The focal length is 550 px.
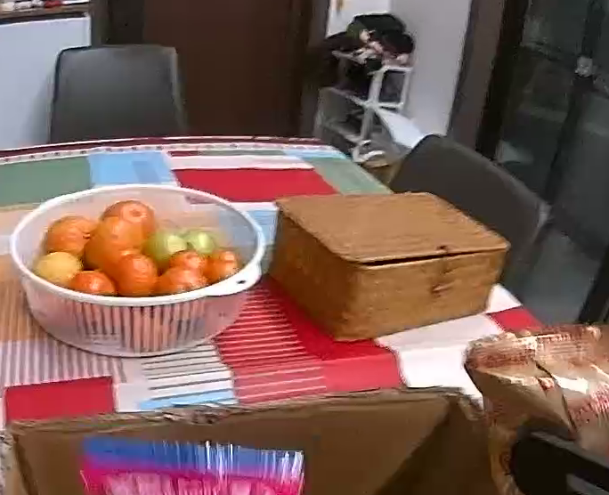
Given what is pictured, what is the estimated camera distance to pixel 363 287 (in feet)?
1.733

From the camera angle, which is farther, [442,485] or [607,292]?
[607,292]

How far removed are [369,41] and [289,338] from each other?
74.35 inches

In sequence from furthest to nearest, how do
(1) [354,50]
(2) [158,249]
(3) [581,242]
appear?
(1) [354,50], (3) [581,242], (2) [158,249]

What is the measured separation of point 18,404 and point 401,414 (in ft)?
1.028

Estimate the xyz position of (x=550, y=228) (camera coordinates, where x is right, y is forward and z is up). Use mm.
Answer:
(833, 1729, 103)

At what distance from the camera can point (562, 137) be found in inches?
64.63

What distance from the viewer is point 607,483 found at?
11.6 centimetres

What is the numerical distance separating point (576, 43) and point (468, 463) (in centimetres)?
168.8

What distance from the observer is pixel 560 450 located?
129 millimetres

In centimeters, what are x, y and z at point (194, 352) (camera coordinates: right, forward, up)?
(-10.2, 49.5, -9.8)

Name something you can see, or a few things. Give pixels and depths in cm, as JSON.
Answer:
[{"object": "gold packet", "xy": [555, 395], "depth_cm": 13.8}, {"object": "open cardboard box", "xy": [385, 458], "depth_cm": 28.5}, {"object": "shut wicker box", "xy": [385, 262], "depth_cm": 53.4}]

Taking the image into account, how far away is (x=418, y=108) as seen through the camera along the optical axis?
2.173 m

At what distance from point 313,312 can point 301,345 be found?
0.055m

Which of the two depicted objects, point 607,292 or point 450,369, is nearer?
point 450,369

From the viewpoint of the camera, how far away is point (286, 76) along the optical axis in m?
2.485

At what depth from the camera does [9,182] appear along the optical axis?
0.824 metres

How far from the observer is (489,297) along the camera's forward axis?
0.664 meters
